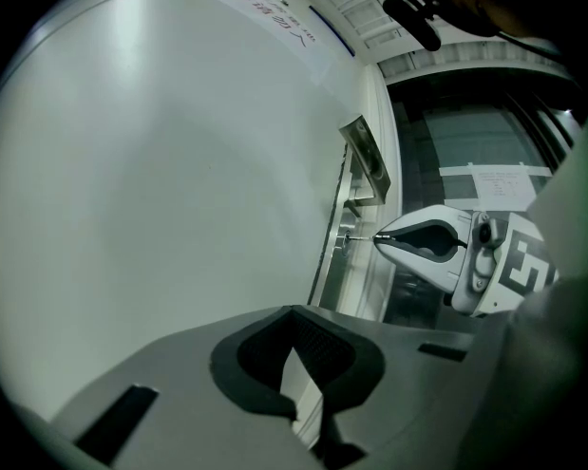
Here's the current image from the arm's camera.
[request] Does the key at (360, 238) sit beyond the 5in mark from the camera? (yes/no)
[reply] yes
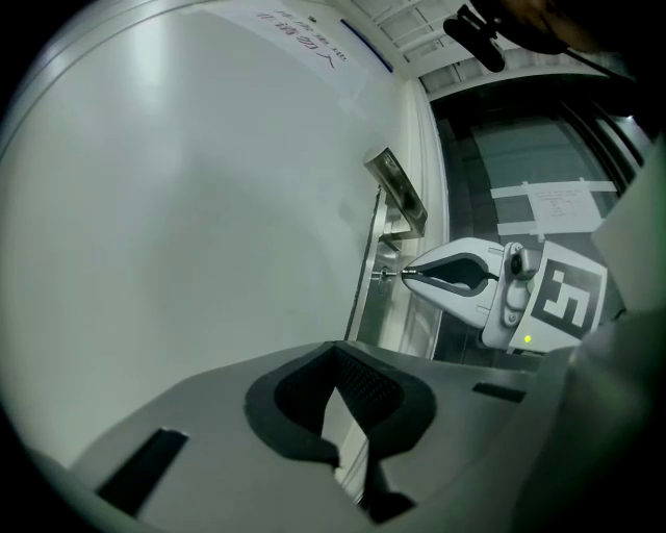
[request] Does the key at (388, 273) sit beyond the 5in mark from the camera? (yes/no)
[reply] yes
